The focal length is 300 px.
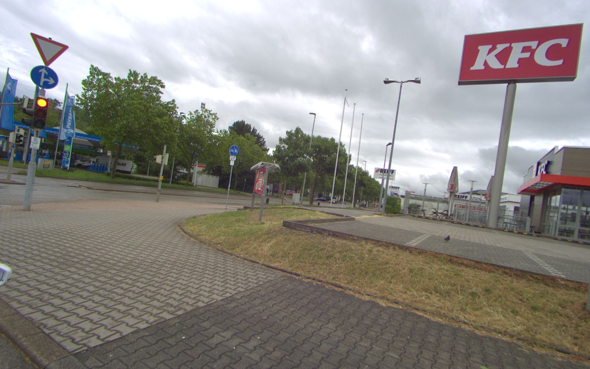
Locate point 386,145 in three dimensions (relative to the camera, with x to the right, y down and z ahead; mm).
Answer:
(10067, -5025, 33819)

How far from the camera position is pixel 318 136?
1483 inches

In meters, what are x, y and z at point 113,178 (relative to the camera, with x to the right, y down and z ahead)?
(-21.84, -1.69, 36.15)

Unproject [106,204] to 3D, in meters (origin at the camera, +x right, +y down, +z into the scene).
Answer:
(-7.37, 0.46, 11.77)

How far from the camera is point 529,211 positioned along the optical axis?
2582cm

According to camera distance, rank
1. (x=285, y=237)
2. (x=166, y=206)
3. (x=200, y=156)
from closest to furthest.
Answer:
(x=285, y=237)
(x=166, y=206)
(x=200, y=156)

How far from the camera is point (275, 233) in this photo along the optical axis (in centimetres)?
672

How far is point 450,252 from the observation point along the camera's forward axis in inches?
249

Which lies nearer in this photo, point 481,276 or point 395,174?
point 481,276

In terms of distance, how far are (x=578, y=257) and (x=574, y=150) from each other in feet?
41.6

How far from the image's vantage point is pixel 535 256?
7.55 metres

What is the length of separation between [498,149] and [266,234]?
18.3 m

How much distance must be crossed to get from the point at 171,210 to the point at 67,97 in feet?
113

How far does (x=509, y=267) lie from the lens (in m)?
5.51

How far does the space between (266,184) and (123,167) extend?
52.1m

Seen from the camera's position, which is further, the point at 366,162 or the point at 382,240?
the point at 366,162

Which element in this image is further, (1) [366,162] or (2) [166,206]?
(1) [366,162]

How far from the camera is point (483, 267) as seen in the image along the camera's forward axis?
16.2ft

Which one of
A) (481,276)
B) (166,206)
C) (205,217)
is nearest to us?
(481,276)

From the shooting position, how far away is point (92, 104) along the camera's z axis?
32.6 meters

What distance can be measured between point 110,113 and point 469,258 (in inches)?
1624

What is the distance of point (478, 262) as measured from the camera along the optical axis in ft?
16.5

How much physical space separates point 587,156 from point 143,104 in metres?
37.9
